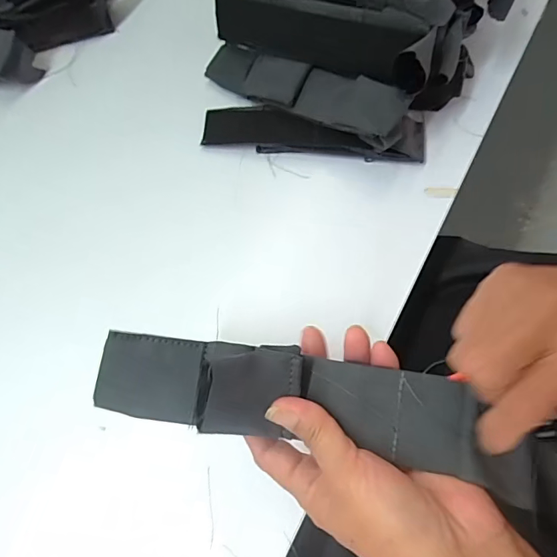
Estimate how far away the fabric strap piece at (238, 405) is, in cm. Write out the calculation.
Endpoints: (104, 352), (530, 453)
True size: about 22.4 cm
Apparent size = sqrt((530 - 104)^2 + (453 - 352)^2) = 438 px
Focal length: about 450 px
Distance = focal length * true size / apparent size = 450 * 22.4 / 438 = 23.0 cm
